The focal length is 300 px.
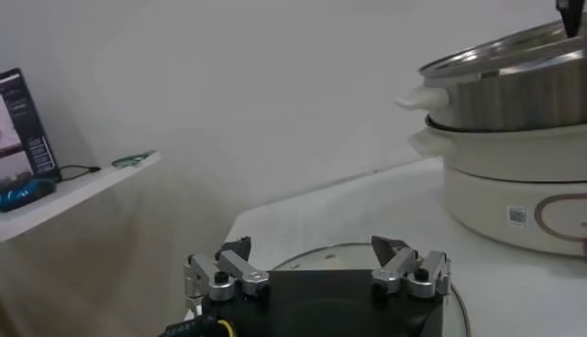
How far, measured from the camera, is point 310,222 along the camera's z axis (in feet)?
1.893

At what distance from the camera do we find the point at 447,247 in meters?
0.386

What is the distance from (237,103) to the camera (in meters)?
0.700

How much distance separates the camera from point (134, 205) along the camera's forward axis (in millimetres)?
801

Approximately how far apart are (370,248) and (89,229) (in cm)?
79.2

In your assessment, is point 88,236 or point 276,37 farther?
point 88,236

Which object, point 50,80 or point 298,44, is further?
point 50,80

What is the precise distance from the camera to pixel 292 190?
75.3 centimetres

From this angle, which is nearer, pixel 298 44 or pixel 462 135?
pixel 462 135

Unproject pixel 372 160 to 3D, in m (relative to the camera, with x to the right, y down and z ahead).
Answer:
(0.182, -0.025, 0.717)

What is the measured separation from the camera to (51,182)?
0.501 m

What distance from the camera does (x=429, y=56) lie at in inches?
25.12

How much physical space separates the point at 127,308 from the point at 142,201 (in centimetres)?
36.4

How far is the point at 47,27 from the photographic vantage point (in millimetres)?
683

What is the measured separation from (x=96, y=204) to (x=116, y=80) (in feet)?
1.124

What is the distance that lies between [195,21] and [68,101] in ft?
1.252

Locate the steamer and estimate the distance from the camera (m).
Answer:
[514, 146], 0.297 m

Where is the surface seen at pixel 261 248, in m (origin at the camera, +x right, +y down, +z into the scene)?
(-0.062, 0.138, 0.537)
